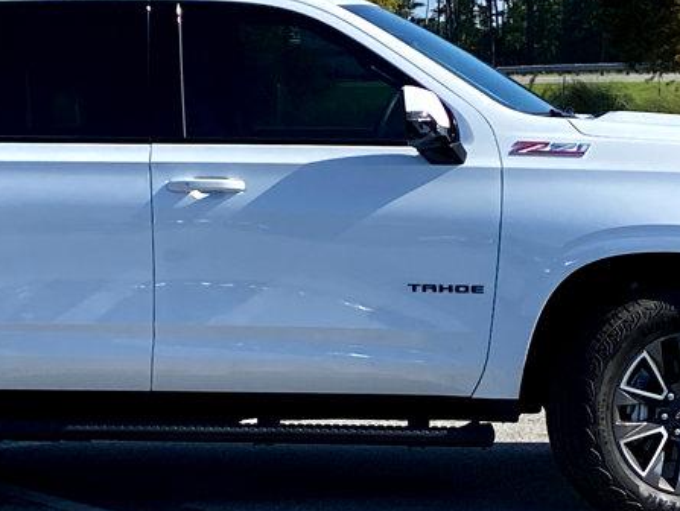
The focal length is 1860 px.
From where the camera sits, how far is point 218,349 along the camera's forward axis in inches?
271

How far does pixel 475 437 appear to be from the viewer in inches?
271

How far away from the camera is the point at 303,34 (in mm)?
7017

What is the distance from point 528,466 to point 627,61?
62689mm

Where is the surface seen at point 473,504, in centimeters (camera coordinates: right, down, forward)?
(54, 100, 755)

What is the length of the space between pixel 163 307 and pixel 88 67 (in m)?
0.99

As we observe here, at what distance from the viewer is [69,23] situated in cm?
714

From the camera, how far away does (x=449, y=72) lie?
7.01 metres

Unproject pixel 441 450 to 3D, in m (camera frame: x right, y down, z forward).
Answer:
(0.47, 0.91, 8.73)

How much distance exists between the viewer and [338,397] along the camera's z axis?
6903 millimetres

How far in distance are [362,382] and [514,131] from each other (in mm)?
1076

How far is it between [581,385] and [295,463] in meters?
2.02

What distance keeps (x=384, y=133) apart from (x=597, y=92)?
144ft

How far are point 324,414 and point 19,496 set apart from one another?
1.54 metres

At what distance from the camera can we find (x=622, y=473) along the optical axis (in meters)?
6.86

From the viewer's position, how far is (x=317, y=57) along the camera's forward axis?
22.9ft

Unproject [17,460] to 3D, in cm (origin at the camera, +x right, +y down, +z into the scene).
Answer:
(-150, 95, 856)

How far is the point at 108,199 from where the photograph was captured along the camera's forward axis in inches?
271
